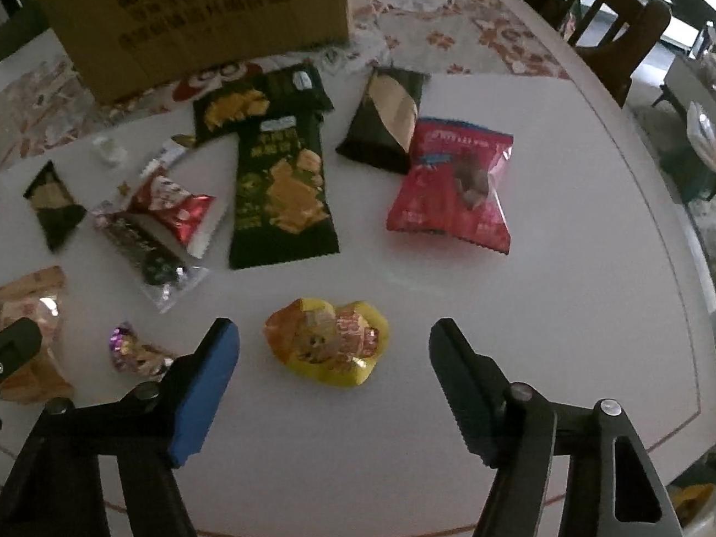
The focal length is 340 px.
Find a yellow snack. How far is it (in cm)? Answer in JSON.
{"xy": [330, 342], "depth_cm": 12.0}
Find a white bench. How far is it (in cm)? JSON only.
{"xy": [578, 237], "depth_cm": 14.6}
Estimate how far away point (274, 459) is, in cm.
11.3
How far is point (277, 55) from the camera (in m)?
0.24
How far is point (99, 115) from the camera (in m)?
0.24
